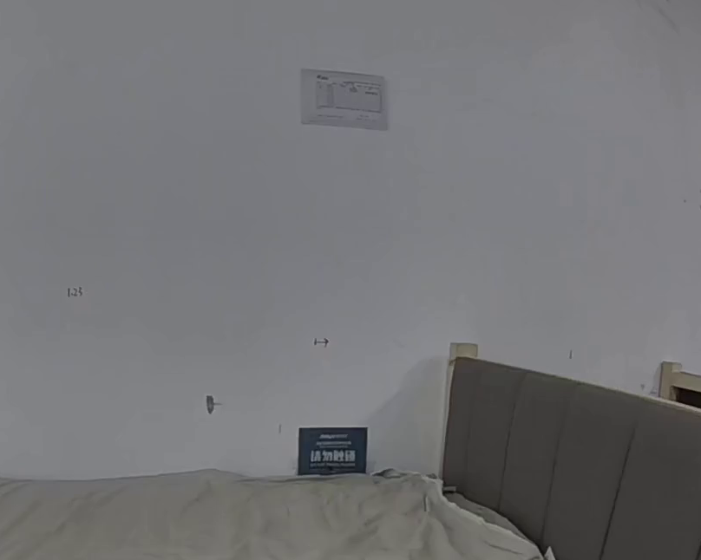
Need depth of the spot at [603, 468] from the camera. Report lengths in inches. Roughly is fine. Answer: It's 23 inches away.
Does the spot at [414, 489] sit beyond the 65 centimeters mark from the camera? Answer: yes
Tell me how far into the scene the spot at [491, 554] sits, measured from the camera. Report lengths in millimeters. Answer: The camera is 679 millimeters from the spot at [491, 554].
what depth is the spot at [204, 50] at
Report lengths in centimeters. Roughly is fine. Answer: That's 120 centimeters.
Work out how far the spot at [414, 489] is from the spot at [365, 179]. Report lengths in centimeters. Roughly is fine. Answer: Just about 75 centimeters.
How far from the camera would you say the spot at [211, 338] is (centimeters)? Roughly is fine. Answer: The camera is 114 centimeters from the spot at [211, 338].
